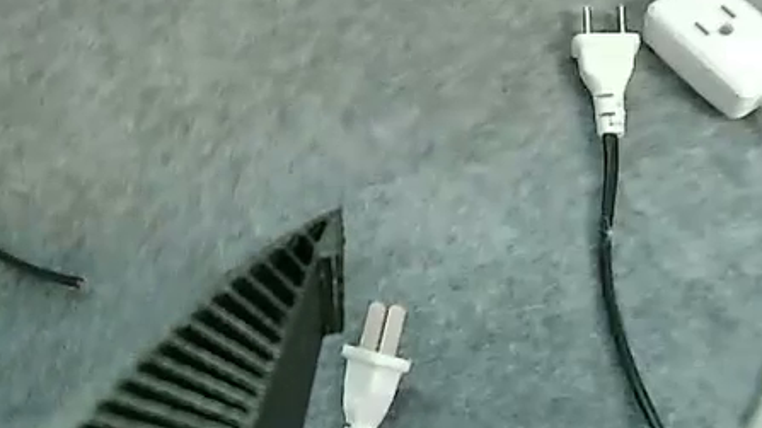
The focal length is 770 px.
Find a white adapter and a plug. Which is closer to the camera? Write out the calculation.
White adapter: at (701, 26), depth ~ 27.0 cm
Plug: at (372, 375), depth ~ 23.8 cm
Compare the depths: 23.8 < 27.0
Closer to the camera: plug
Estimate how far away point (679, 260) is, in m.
0.26
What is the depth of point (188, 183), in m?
0.29
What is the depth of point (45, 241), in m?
0.29
